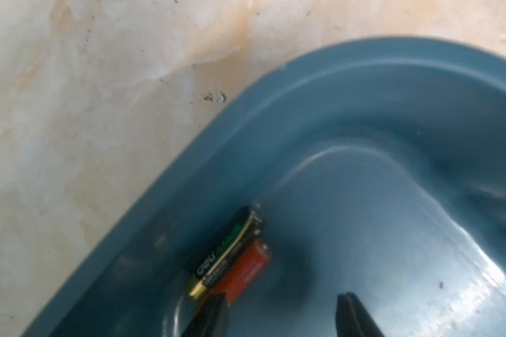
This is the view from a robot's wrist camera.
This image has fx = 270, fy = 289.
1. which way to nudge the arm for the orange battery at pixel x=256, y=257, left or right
left
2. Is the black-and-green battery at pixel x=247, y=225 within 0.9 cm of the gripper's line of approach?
no
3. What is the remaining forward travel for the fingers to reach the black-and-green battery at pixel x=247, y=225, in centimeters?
approximately 2.6 cm
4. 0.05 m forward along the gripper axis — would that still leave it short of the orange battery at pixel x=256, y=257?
no
